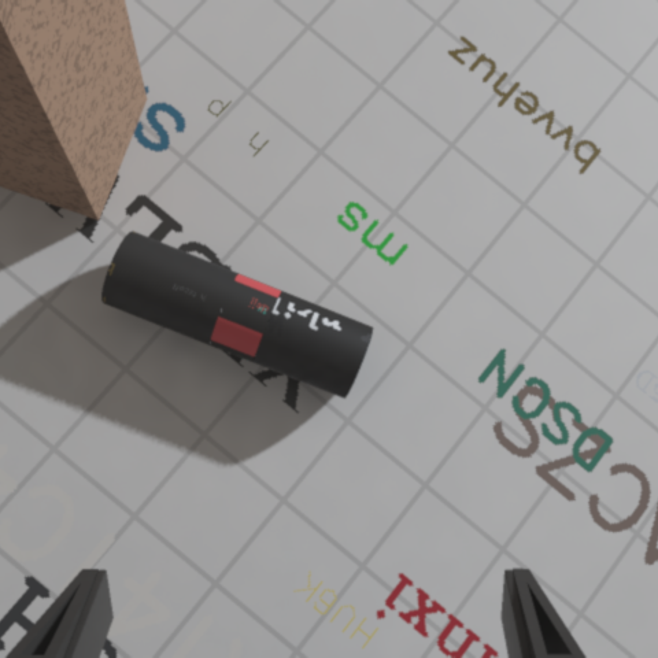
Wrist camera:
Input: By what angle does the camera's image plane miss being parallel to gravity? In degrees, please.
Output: 78 degrees
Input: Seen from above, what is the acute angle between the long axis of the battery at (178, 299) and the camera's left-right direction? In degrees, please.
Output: 21 degrees
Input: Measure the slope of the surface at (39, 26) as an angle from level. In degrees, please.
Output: 90 degrees
